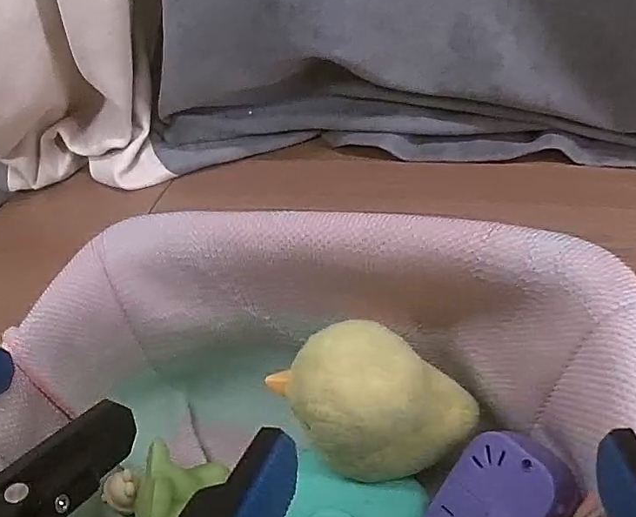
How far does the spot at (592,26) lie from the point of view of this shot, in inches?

The camera is 11.7 inches from the spot at (592,26).

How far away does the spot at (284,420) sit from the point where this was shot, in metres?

I'd estimate 0.243 metres.

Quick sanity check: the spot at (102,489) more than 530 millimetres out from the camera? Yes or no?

No

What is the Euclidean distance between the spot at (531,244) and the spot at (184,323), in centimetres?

It comes to 15.0 centimetres.

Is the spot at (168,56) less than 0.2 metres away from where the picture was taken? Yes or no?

No

